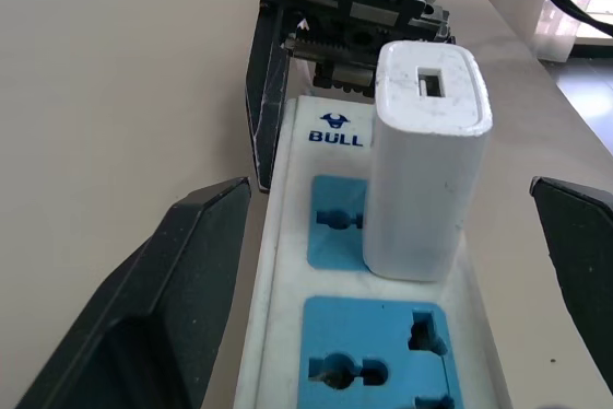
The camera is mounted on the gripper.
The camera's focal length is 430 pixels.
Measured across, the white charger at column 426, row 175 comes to 0.02 metres.
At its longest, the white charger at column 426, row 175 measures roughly 0.06 metres.
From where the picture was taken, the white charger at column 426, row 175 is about 0.09 metres away.
